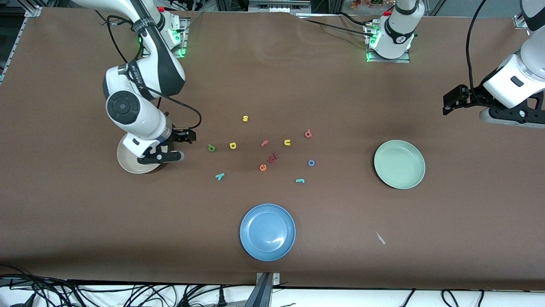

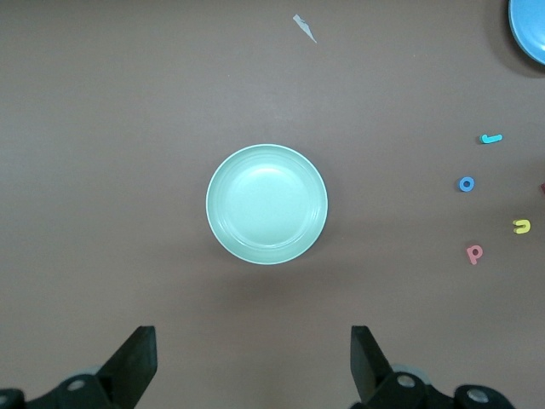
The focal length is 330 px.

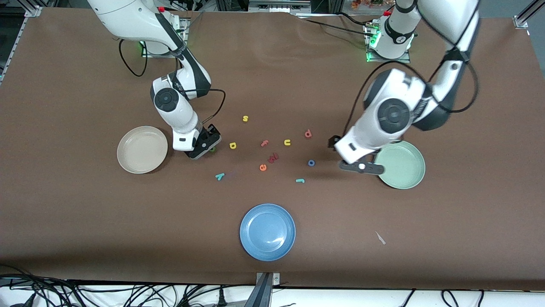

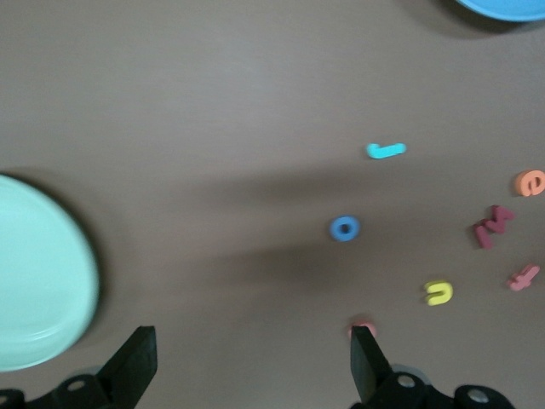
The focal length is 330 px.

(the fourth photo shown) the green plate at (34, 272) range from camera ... 32.3 centimetres
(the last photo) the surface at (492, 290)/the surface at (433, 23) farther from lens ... the surface at (492, 290)
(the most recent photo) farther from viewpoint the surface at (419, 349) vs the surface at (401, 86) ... the surface at (419, 349)
